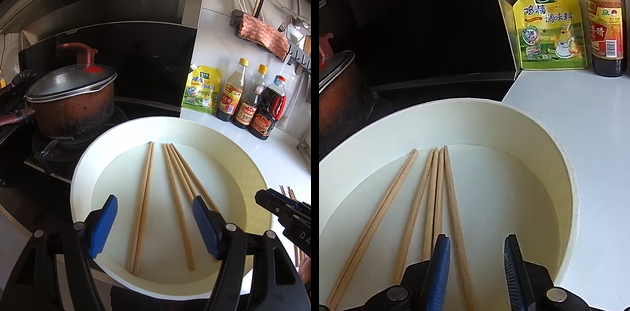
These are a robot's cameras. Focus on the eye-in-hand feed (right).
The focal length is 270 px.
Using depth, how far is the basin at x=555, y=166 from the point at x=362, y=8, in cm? Estimated: 55.1 centimetres.
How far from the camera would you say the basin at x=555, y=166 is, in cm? The depth is 19.6 centimetres.
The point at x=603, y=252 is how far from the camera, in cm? 19.6 centimetres, roughly.
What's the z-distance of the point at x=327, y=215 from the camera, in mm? Somewhere near 284 millimetres.
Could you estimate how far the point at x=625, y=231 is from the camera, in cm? Estimated at 20.2 centimetres.
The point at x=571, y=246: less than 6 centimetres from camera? No
